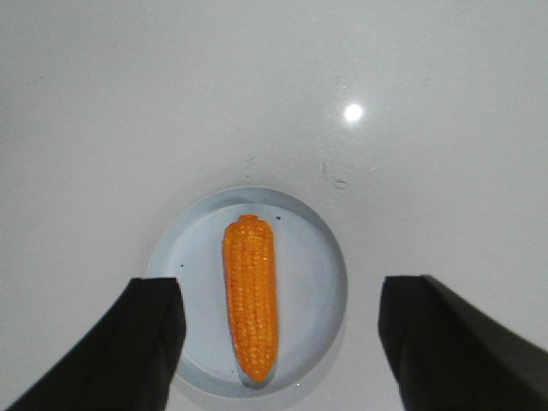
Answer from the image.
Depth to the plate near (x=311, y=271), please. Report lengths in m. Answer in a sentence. The plate near (x=311, y=271) is at a depth of 0.380 m.
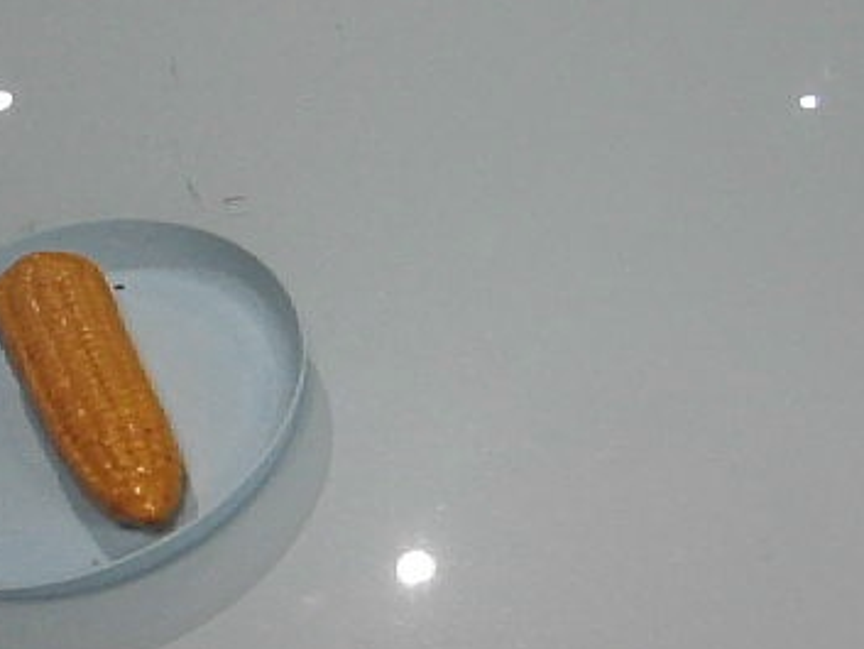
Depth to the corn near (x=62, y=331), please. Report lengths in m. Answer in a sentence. The corn near (x=62, y=331) is at a depth of 0.452 m.
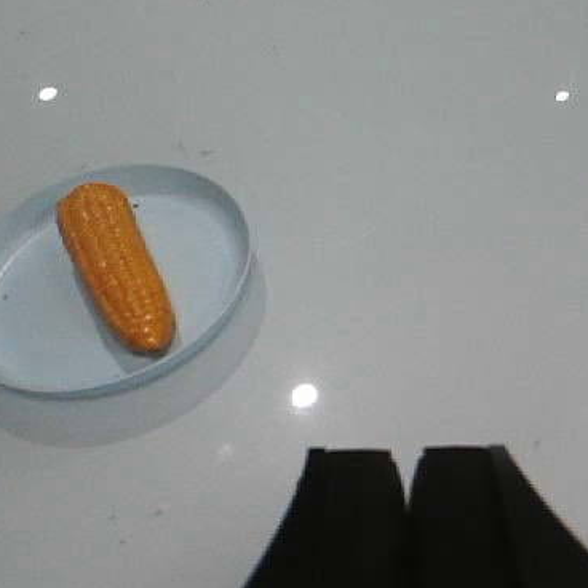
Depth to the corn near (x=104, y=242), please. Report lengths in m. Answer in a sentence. The corn near (x=104, y=242) is at a depth of 0.473 m.
